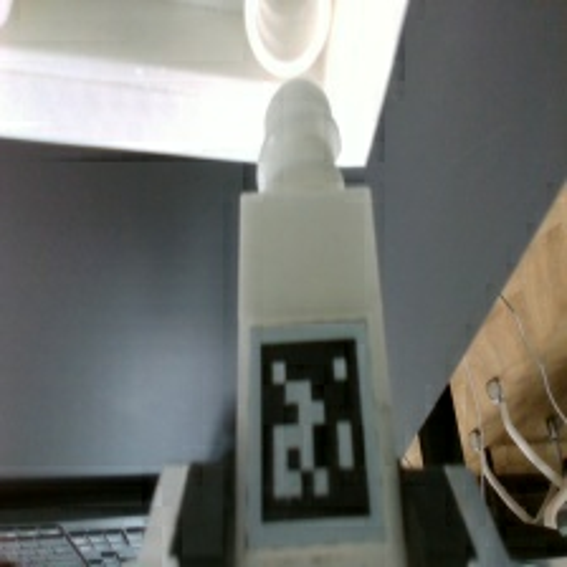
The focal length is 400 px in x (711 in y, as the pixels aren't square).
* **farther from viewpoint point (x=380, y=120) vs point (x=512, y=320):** point (x=512, y=320)
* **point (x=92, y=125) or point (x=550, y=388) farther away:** point (x=550, y=388)
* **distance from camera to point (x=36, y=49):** 15.2 cm
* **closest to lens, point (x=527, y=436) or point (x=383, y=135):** point (x=383, y=135)
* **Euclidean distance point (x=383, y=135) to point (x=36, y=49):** 16.6 cm
